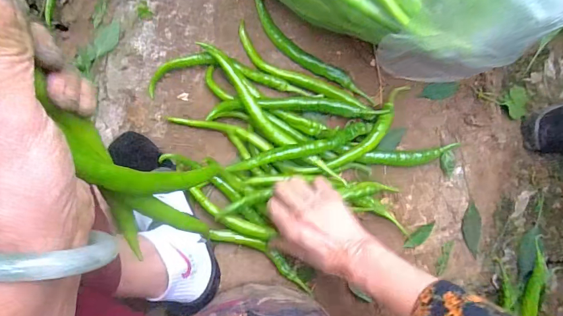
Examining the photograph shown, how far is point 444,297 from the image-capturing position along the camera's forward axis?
343 millimetres

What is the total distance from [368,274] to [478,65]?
0.228 meters

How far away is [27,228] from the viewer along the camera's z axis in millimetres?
170

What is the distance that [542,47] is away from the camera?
72.7 cm

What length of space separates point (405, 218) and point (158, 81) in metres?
0.418

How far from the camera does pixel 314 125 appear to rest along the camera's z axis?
56.0 centimetres

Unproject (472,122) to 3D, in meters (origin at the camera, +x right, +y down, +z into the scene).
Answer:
(0.311, -0.059, 0.620)

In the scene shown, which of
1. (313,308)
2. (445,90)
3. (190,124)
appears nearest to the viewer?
(313,308)

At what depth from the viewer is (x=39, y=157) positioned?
0.171m

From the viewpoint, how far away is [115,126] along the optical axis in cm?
54.8

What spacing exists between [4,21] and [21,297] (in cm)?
12.8

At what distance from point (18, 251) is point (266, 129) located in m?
0.374

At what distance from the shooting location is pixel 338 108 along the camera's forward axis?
1.809 ft

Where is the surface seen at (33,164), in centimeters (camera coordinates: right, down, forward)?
(-11.0, 0.3, 16.9)

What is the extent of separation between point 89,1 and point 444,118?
62.2cm

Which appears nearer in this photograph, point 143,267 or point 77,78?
point 77,78

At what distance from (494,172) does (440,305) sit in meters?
0.376

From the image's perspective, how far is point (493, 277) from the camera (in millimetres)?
646

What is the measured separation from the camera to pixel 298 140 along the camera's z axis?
0.543 metres

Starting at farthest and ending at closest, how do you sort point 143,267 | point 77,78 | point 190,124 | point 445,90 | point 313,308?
point 445,90, point 190,124, point 313,308, point 143,267, point 77,78

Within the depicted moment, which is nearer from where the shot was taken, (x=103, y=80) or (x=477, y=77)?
(x=103, y=80)

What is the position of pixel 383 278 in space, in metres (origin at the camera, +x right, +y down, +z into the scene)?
(0.104, 0.123, 0.390)

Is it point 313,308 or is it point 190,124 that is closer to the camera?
point 313,308
